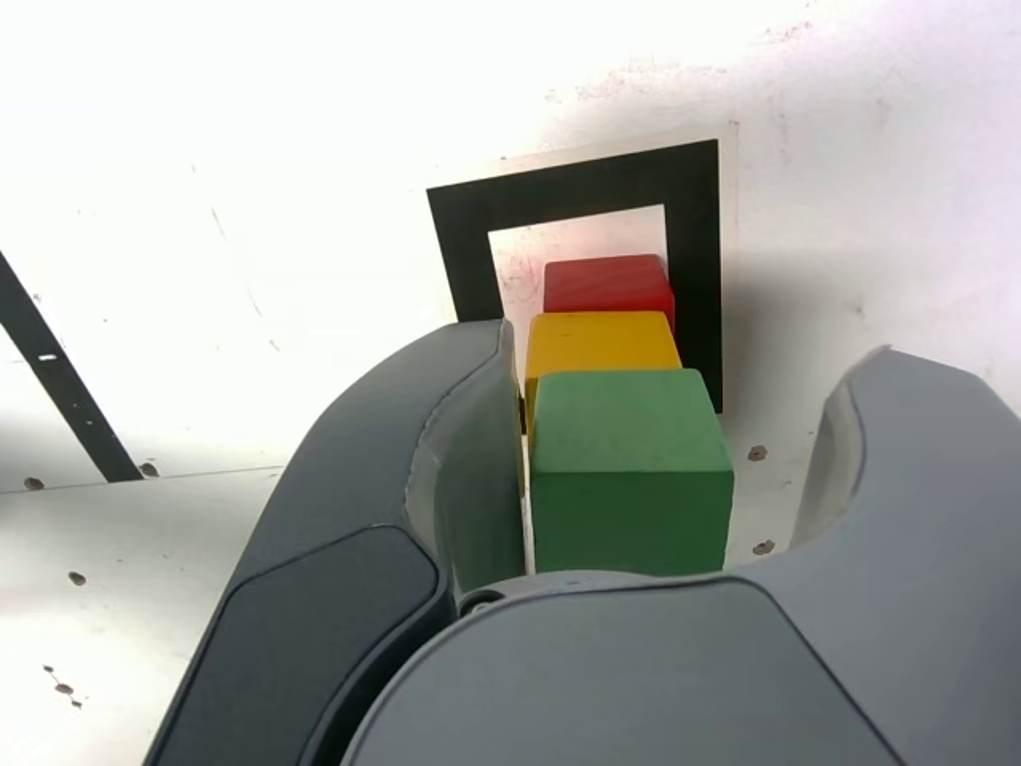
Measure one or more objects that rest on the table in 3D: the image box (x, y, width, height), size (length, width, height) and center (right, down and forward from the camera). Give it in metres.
- red cube: [542, 255, 133, 79], [0.039, 0.008, 0.041], [0.030, -0.034, 0.205] m

